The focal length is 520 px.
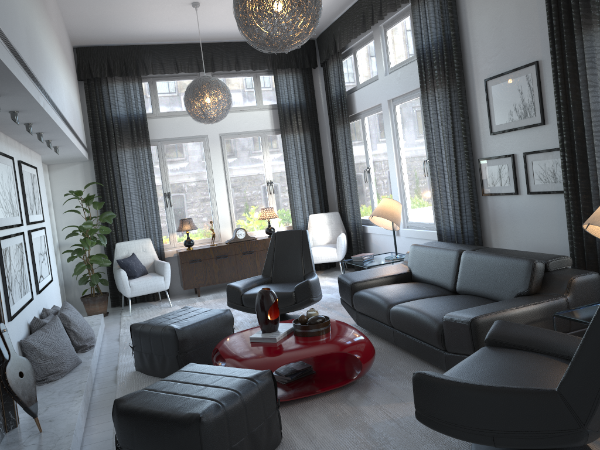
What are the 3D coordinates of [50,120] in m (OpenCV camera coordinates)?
(-1.68, -0.56, 3.49)

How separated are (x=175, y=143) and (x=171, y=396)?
5007mm

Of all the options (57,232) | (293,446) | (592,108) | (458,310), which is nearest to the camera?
(293,446)

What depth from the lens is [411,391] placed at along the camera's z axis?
9.65 feet

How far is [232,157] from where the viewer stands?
7196 millimetres

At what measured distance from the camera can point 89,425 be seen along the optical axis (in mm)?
3051

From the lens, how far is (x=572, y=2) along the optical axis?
3306 mm

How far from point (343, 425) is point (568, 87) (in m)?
2.58

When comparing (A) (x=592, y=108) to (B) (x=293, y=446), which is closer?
(B) (x=293, y=446)

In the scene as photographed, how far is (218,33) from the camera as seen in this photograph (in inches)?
261

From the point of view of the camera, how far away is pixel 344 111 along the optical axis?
22.4 feet

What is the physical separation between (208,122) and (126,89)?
1.74m

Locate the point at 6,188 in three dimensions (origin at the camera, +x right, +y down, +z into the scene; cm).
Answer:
(-200, -11, 354)

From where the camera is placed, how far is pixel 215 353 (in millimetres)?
3588

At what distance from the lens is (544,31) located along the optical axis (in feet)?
12.1

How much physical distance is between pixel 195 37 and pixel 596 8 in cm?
485

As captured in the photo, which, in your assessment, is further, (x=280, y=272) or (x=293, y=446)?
(x=280, y=272)

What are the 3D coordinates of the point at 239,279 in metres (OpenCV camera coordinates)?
(-0.78, 0.98, 6.70)

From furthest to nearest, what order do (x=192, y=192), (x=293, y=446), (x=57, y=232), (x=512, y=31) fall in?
(x=192, y=192)
(x=57, y=232)
(x=512, y=31)
(x=293, y=446)

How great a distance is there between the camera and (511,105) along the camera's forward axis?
4062 millimetres

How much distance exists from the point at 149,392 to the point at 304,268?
265cm

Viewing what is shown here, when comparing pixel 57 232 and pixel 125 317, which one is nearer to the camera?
pixel 125 317

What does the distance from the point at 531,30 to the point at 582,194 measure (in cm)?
127
